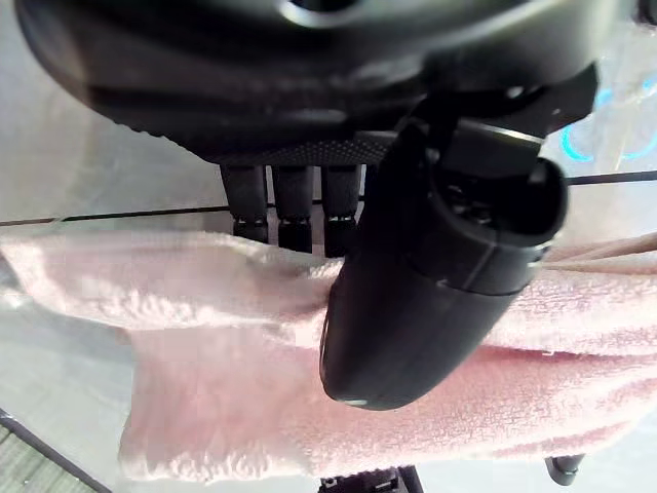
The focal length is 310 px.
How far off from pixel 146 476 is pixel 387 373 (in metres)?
0.193

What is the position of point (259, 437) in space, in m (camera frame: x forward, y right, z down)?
(0.173, -0.046, 0.099)

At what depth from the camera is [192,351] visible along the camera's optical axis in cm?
18.3

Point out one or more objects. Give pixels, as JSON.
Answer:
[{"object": "towel", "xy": [206, 412]}]

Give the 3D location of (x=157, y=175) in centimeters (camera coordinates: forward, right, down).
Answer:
(23.0, -13.7, -6.2)

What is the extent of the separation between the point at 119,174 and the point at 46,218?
11.0 cm

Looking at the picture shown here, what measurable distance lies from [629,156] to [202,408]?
28.0 cm

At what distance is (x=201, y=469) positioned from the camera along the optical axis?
0.178 metres

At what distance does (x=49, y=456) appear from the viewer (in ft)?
2.458

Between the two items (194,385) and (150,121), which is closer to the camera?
(150,121)

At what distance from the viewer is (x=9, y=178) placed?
0.259 meters

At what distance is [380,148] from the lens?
71 mm

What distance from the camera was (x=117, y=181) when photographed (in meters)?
0.241

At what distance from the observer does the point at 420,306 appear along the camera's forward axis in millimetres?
63

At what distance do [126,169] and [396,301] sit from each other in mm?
253

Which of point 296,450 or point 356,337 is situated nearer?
point 356,337

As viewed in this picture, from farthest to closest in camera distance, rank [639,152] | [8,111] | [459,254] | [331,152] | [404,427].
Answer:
1. [8,111]
2. [639,152]
3. [404,427]
4. [331,152]
5. [459,254]

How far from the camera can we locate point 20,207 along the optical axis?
0.912ft
